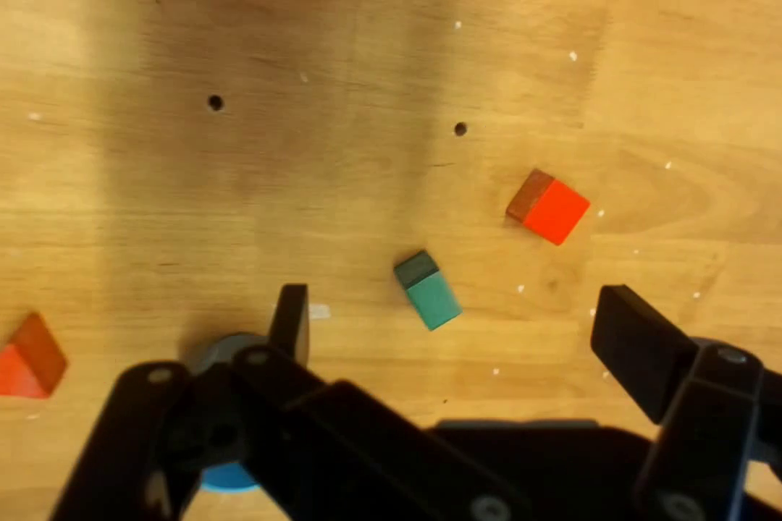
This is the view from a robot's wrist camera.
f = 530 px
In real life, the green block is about 0.052 m long.
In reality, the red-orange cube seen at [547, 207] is 0.046 m wide.
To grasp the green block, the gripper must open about 0.027 m.
